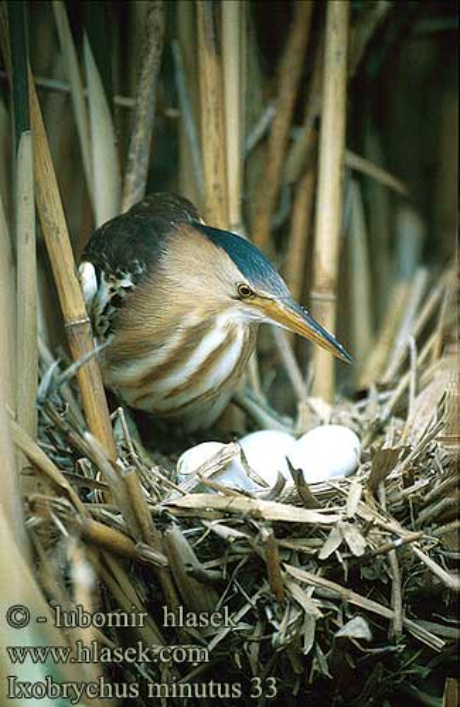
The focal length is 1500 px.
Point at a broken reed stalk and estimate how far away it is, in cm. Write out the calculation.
Position in the image: (68, 280)
Edges: (31, 74), (111, 456)
Size in pixels = √((111 − 31)² + (456 − 74)²) = 390 px
Real size ≈ 16.2 cm
Depth = focal length × real size ÷ size in pixels = 1500 × 16.2 ÷ 390 = 62.3 cm
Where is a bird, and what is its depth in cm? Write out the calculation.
Position in the image: (181, 310)
Edges: (108, 222), (238, 381)
Size in pixels = √((238 − 108)² + (381 − 222)²) = 205 px
Real size ≈ 9.9 cm
Depth = focal length × real size ÷ size in pixels = 1500 × 9.9 ÷ 205 = 72.4 cm
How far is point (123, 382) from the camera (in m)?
0.729
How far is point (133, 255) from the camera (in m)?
0.725
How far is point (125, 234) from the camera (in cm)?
72.5
